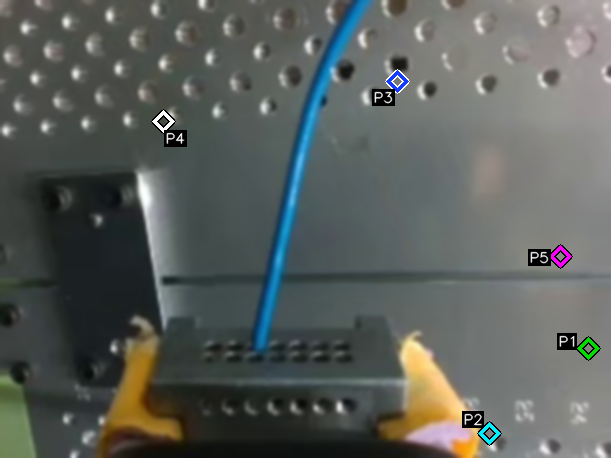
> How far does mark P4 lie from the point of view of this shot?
28.9 cm
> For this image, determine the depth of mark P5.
26.4 cm
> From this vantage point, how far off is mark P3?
26.3 cm
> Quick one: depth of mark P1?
26.9 cm
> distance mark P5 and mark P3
8.6 cm
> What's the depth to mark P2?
28.7 cm
